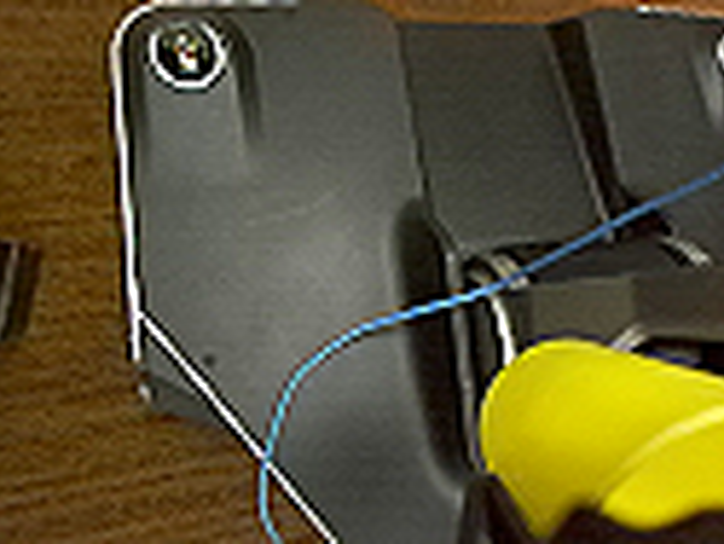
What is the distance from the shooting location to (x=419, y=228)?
1.373 ft

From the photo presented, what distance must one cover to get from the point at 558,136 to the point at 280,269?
0.997ft

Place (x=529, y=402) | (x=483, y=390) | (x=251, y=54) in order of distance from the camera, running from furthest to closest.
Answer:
(x=251, y=54), (x=483, y=390), (x=529, y=402)

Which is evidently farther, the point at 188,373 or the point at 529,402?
the point at 188,373

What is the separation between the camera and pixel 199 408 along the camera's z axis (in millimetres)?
399

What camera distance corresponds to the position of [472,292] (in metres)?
0.348

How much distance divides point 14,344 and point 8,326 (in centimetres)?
10.7

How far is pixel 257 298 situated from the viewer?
1.297ft

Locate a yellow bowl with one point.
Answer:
[686,448]

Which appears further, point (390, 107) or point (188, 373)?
point (390, 107)

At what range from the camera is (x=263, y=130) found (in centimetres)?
42.2

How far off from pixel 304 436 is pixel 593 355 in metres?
0.262

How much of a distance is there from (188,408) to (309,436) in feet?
0.316

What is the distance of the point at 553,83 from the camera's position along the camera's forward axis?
0.517 m

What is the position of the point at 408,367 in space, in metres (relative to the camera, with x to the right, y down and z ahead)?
(0.035, 0.072, 0.392)

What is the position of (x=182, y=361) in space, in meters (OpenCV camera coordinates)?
(-0.124, 0.063, 0.379)

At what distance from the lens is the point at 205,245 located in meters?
0.399

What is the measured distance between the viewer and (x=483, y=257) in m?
0.365
